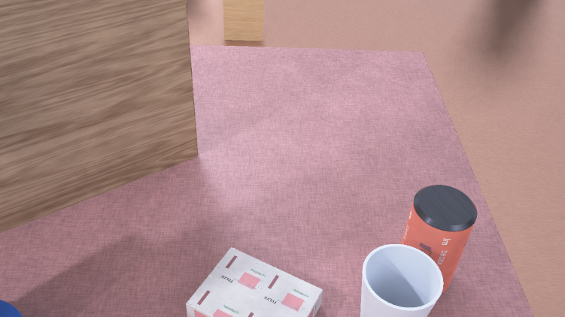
Prompt: Please tell me the depth of the cup near x=399, y=287 as seen from the camera. Give it in mm.
Response: 577 millimeters

Prompt: What depth does the camera see the box near x=253, y=303 at, in mm?
Response: 574 millimeters

Prompt: If I drew a straight line from the can near x=441, y=226 to the box near x=253, y=303, how long would it be, in mm?
Response: 208 millimeters

Prompt: Work out how far the can near x=441, y=226 is from the camera's viewpoint. Give it in mm.
Response: 545 millimeters

Prompt: What's the camera's distance to point x=287, y=267, in mm?
Response: 647 millimeters

Prompt: Estimate depth: point x=120, y=17. Give it in mm.
Response: 596 millimeters

